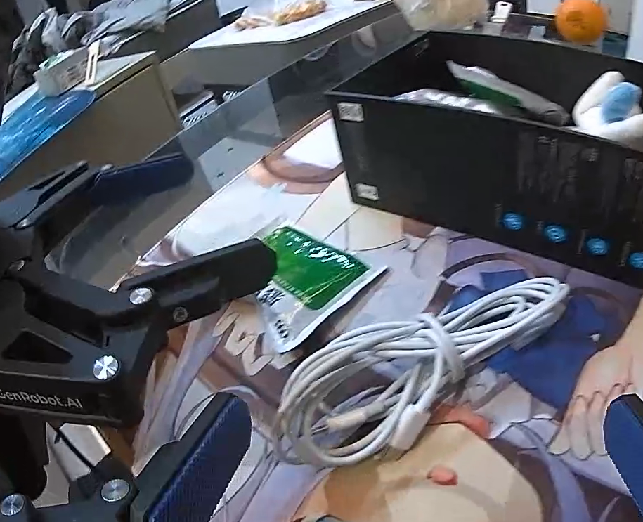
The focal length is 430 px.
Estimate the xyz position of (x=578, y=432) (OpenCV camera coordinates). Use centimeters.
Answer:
(9.3, 6.5, 13.1)

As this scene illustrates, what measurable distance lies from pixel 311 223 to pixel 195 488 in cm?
19.1

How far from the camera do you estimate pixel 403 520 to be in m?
0.130

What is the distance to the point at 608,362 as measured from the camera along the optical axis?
145 mm

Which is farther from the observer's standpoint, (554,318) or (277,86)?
(277,86)

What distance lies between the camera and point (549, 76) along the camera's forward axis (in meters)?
0.231

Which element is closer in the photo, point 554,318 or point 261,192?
point 554,318

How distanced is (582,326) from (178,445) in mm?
164

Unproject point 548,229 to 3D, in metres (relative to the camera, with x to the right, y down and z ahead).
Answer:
(0.105, -0.016, 0.181)

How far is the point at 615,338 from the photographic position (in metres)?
0.151

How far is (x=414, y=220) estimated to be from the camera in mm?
237

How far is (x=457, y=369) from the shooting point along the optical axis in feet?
0.476

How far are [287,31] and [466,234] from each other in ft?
3.366

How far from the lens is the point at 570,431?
133mm

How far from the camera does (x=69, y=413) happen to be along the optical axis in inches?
3.85

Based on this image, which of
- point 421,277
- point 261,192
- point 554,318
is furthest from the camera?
point 261,192

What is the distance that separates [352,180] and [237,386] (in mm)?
130

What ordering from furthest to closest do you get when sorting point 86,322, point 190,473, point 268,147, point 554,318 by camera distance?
point 268,147 → point 554,318 → point 86,322 → point 190,473

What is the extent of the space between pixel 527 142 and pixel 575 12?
369 mm

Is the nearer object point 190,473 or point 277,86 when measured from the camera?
point 190,473

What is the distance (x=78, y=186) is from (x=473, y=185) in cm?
19.7

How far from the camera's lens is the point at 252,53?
3.536ft

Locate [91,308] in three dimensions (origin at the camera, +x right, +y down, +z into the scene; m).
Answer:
(-0.070, 0.013, 0.116)
